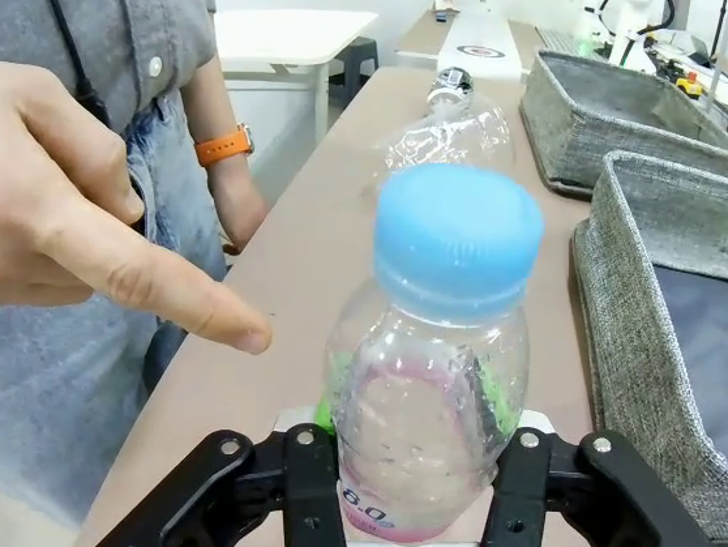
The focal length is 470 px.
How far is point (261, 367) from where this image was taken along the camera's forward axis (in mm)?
264

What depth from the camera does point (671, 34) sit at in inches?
77.15

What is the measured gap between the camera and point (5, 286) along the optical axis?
0.13m

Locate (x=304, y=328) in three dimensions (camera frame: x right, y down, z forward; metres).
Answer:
(-0.037, 0.034, 0.289)

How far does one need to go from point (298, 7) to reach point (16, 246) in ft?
10.37

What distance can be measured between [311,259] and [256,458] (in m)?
0.24

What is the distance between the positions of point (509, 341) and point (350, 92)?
3223 mm

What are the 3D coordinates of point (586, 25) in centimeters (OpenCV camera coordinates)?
(114.5, -128.9, 203.7)

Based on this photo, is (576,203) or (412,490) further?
(576,203)

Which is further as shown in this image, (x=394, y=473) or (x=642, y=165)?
(x=642, y=165)

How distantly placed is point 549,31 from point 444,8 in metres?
0.59

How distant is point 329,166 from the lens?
0.45 meters

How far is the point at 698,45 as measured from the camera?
1872 mm

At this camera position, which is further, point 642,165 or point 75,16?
point 642,165

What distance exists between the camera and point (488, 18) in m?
2.26

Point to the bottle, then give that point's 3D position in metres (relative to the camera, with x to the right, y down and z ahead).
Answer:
[427,375], at (0.012, 0.020, 0.089)

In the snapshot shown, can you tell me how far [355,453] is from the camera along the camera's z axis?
0.11 metres

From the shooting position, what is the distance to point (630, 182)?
341mm
